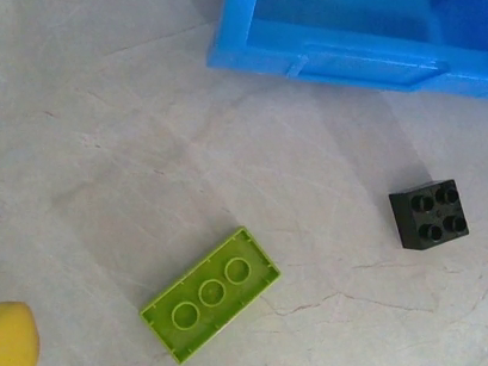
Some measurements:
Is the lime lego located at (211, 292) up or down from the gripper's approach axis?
Down
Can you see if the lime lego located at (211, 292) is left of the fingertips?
Yes
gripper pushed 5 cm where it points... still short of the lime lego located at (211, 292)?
Yes
